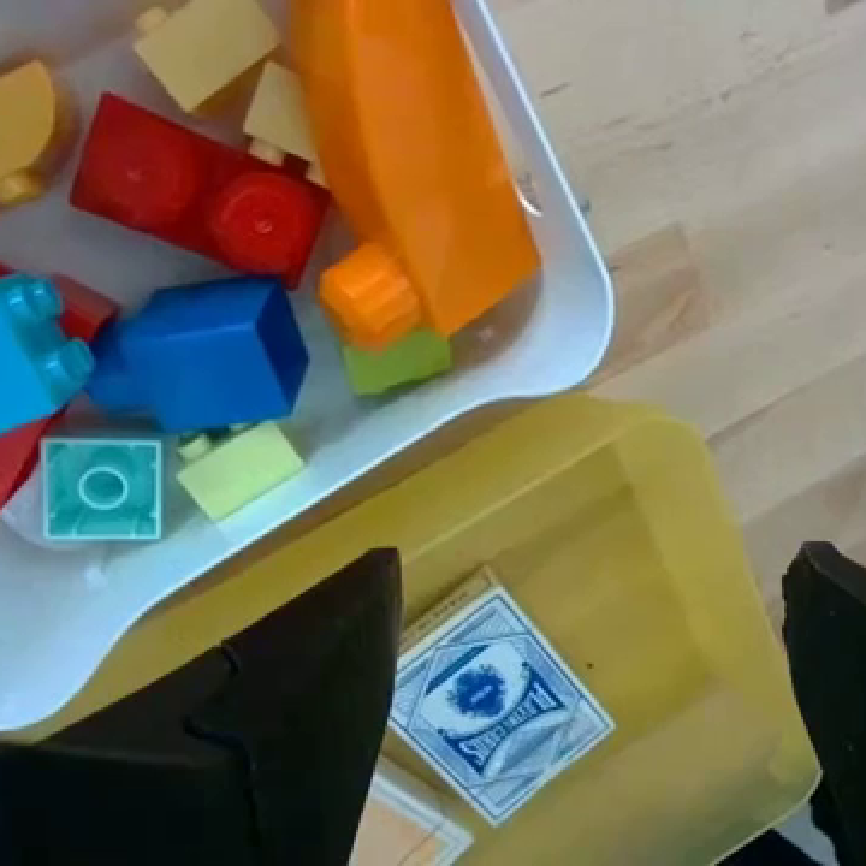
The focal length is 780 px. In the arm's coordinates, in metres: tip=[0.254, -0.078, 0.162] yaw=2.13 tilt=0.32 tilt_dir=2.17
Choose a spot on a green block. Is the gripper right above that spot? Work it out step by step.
Green block: pixel (419, 357)
Where the gripper would land: (409, 360)
Error right in the image ≈ 0.004 m
Error up in the image ≈ 0.000 m
Image right, in the arm's axes = (cos(yaw), sin(yaw)) = (cos(2.13), sin(2.13)) = (-0.531, 0.848)
Image up, in the arm's axes = (-sin(yaw), cos(yaw)) = (-0.848, -0.531)
Move = error right × image right + error up × image up = 0.004 × (-0.531, 0.848) + 0.000 × (-0.848, -0.531) = (-0.002, 0.003) m
Goal = tip + move = (0.254, -0.078) + (-0.002, 0.003) = (0.252, -0.075) m
Distance to move = √((-0.002)² + 0.003²) = 0.004 m
Lined up (within 0.02 m)? 0.004 < 0.02, so yes
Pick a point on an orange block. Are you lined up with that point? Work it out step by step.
Orange block: pixel (402, 131)
Where the gripper would land: (409, 360)
Error right in the image ≈ -0.003 m
Error up in the image ≈ 0.062 m
Image right, in the arm's axes = (cos(yaw), sin(yaw)) = (cos(2.13), sin(2.13)) = (-0.531, 0.848)
Image up, in the arm's axes = (-sin(yaw), cos(yaw)) = (-0.848, -0.531)
Move = error right × image right + error up × image up = -0.003 × (-0.531, 0.848) + 0.062 × (-0.848, -0.531) = (-0.051, -0.035) m
Goal = tip + move = (0.254, -0.078) + (-0.051, -0.035) = (0.203, -0.113) m
Distance to move = √((-0.051)² + (-0.035)²) = 0.062 m
Lined up (within 0.02 m)? 0.062 ≥ 0.02, so no
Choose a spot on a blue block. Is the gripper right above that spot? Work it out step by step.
Blue block: pixel (8, 364)
Where the gripper would land: (409, 360)
Error right in the image ≈ -0.097 m
Error up in the image ≈ 0.013 m
Image right, in the arm's axes = (cos(yaw), sin(yaw)) = (cos(2.13), sin(2.13)) = (-0.531, 0.848)
Image up, in the arm's axes = (-sin(yaw), cos(yaw)) = (-0.848, -0.531)
Move = error right × image right + error up × image up = -0.097 × (-0.531, 0.848) + 0.013 × (-0.848, -0.531) = (0.040, -0.089) m
Goal = tip + move = (0.254, -0.078) + (0.040, -0.089) = (0.294, -0.167) m
Distance to move = √(0.040² + (-0.089)²) = 0.098 m
Lined up (within 0.02 m)? 0.098 ≥ 0.02, so no
